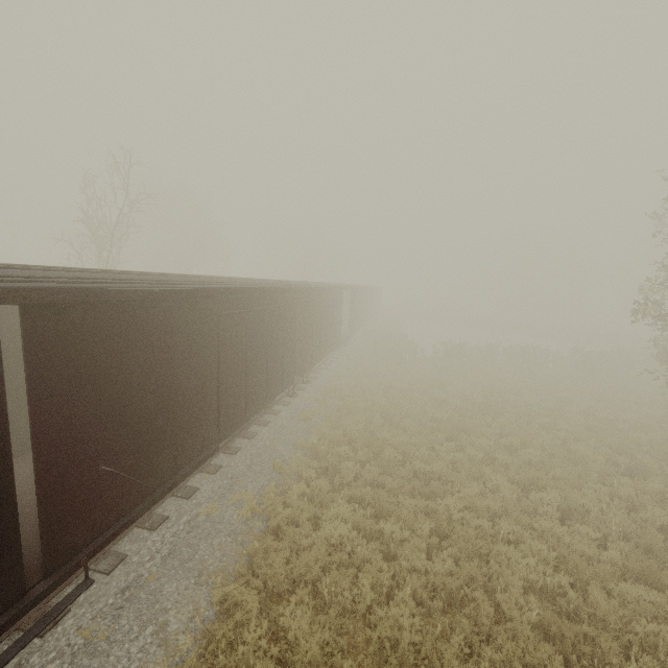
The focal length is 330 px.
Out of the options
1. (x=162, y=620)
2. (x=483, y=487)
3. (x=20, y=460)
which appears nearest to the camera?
(x=162, y=620)

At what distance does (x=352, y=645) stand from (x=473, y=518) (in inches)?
154

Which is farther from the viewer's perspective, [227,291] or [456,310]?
[456,310]

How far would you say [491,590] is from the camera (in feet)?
20.8

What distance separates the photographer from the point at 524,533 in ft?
24.5

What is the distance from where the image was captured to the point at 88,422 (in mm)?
4469

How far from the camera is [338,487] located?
9312mm

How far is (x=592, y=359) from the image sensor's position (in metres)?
24.1

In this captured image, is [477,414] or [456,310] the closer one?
[477,414]

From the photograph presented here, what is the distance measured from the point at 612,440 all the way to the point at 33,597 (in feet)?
52.2

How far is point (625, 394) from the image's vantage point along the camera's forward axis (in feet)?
57.8

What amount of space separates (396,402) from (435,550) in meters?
8.47

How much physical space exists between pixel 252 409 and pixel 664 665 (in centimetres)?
896

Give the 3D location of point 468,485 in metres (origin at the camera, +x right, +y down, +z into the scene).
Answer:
(3.63, 4.11, 9.04)

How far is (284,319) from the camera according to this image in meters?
11.3

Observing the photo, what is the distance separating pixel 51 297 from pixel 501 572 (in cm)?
853

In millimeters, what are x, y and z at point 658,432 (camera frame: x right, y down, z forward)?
(12751, 3881, 13141)

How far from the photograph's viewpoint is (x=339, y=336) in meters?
20.9

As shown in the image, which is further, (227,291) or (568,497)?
(568,497)

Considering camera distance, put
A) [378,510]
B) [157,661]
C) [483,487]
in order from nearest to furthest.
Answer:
[157,661] < [378,510] < [483,487]

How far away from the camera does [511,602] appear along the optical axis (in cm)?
538
